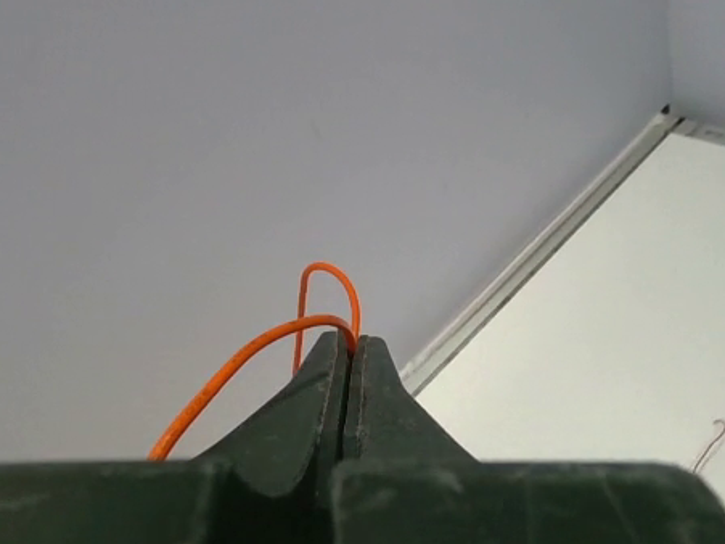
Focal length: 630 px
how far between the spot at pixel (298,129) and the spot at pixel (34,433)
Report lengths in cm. About 32.6 centimeters apart.
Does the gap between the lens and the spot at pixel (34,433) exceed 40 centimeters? Yes
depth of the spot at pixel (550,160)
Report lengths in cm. Looks like 78.8 centimeters.
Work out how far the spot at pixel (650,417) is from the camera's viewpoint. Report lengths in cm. Roughly 61.0 centimeters.
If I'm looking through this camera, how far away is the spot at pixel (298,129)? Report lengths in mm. Approximately 543 millimeters.
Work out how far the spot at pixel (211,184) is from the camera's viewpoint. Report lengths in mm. I'd say 513 millimeters.
